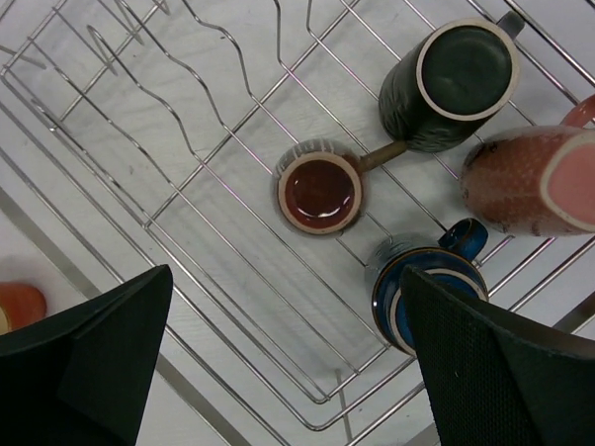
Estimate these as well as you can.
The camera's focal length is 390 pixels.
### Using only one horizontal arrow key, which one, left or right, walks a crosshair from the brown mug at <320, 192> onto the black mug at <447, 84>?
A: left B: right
B

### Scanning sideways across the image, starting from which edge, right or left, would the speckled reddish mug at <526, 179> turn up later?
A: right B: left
B

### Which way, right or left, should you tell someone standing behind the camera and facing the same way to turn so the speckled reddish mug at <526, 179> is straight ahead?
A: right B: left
A

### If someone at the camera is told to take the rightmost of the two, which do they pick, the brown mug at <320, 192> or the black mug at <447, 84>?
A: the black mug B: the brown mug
A

